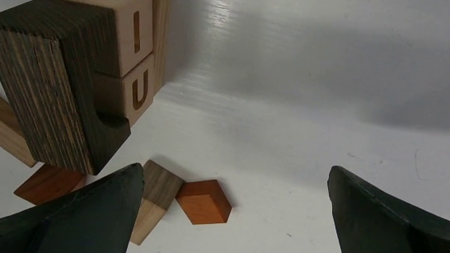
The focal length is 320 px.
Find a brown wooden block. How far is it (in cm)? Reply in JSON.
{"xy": [203, 203], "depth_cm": 22.3}
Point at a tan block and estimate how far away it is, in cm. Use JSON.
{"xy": [125, 96], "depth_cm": 14.4}
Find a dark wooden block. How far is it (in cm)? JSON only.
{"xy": [46, 44], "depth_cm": 9.7}
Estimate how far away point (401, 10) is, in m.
0.136
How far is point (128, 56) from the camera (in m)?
0.136
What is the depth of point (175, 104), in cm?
19.5
